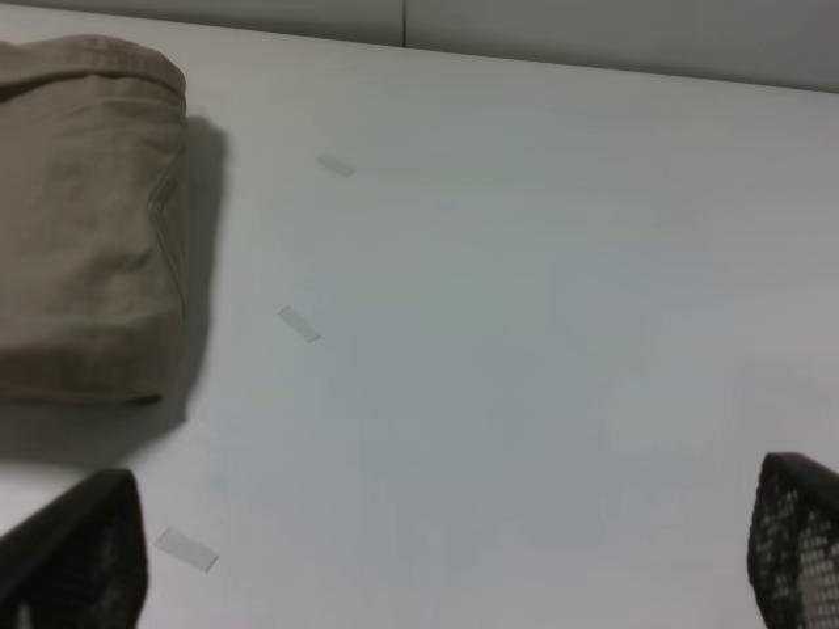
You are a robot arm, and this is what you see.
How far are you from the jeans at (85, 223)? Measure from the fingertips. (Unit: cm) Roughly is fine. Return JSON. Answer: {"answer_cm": 35}
